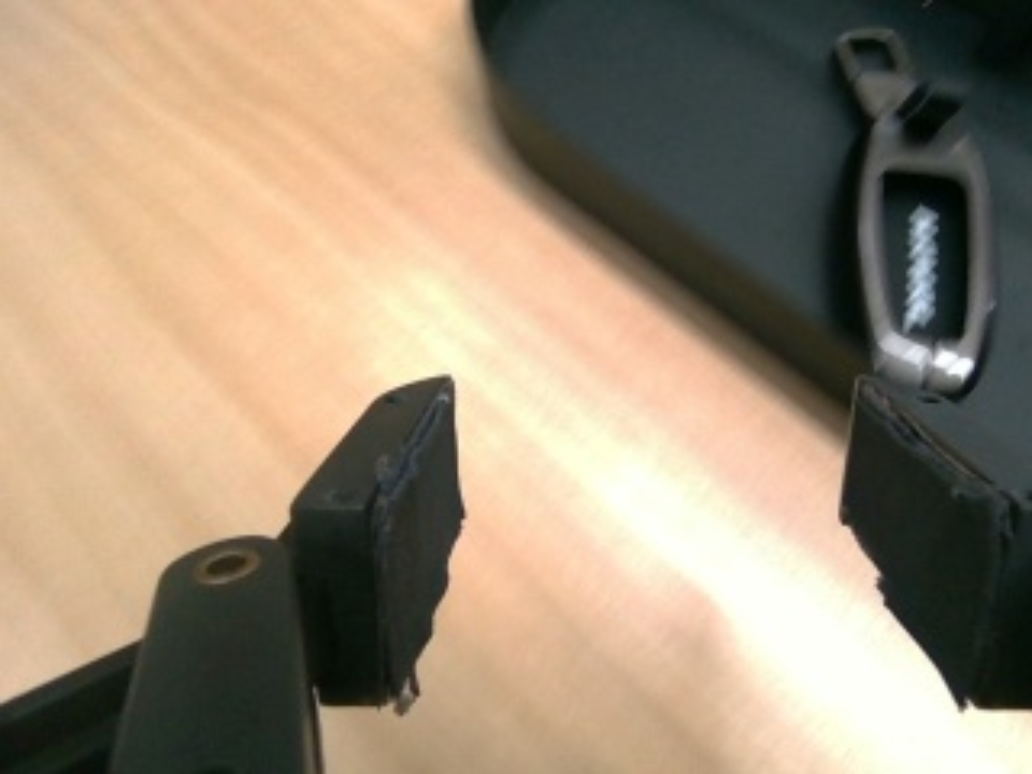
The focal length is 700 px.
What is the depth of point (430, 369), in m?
0.197
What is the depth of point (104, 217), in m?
0.222
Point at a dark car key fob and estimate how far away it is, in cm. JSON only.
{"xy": [923, 178], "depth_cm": 20.2}
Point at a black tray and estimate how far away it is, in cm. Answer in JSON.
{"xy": [675, 108], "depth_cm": 23.5}
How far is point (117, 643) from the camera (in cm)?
16.8
